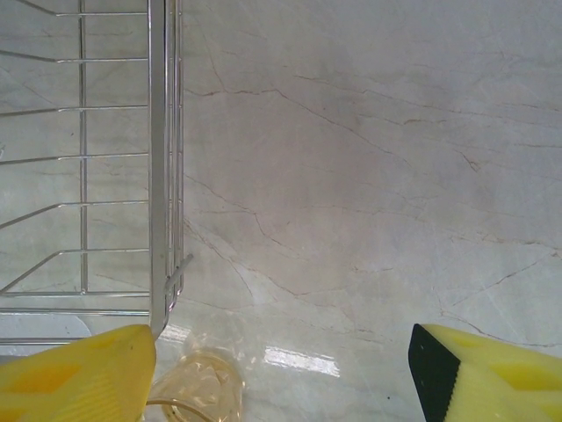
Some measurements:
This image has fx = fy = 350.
Please estimate how far the orange cup located at (193,387) lies from point (558,122).
a. 9cm b. 13cm c. 19cm d. 28cm
d
Tell me the distance between the camera and the rack located at (162,176).
a. 7cm b. 13cm
b
How far from point (333,50) is the rack located at (162,176)?
a. 8cm b. 17cm
b
Depth check: which is nearer the camera, the orange cup located at (193,387) or point (358,318)?
a. the orange cup located at (193,387) b. point (358,318)
a
What's the depth of point (283,49) in this frame?
a. 24cm b. 35cm c. 16cm d. 11cm
a
Tell me how far into the scene point (352,158) sits, measured from the camera.
a. 15cm b. 37cm c. 24cm
c
